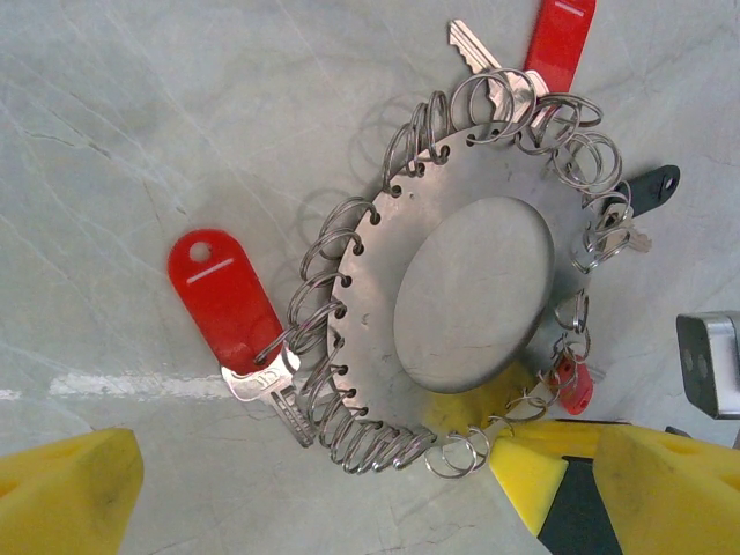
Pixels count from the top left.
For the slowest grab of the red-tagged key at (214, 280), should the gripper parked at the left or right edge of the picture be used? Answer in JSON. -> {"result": "right"}
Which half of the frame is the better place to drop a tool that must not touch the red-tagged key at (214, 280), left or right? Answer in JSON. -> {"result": "right"}
